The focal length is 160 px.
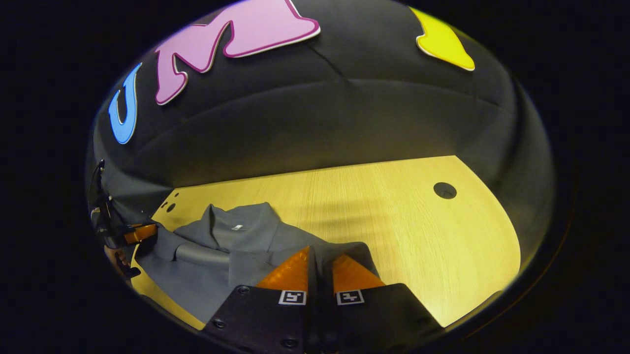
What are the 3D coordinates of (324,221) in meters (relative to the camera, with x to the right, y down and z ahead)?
(0.014, 0.079, 0.261)

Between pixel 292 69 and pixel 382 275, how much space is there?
0.353m

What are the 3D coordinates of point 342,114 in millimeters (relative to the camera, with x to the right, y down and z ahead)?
(46, -133, 251)

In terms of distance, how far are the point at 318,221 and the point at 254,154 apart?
217 mm

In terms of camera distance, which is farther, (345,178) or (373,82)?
(345,178)

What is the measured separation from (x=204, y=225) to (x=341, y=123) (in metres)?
0.375

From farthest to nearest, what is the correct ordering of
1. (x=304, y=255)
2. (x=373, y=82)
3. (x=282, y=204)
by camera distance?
(x=282, y=204), (x=373, y=82), (x=304, y=255)

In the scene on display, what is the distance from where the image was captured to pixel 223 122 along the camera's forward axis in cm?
24.8

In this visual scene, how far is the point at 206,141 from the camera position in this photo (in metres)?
0.283

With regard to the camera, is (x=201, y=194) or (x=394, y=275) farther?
(x=201, y=194)

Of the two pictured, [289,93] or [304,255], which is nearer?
[304,255]

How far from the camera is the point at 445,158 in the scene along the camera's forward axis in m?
0.319

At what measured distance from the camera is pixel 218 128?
0.259 m

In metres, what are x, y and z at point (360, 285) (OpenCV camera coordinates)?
(0.027, 0.072, 0.074)

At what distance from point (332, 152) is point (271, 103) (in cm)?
16.9

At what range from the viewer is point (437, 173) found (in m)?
0.285

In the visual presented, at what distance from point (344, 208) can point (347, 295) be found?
0.723 ft

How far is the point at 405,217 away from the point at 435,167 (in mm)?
192

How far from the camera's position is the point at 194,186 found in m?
0.479

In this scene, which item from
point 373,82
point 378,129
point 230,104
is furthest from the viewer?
point 378,129

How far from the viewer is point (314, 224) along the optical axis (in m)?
0.261

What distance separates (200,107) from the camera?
0.680 feet

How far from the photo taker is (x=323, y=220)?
0.265 m
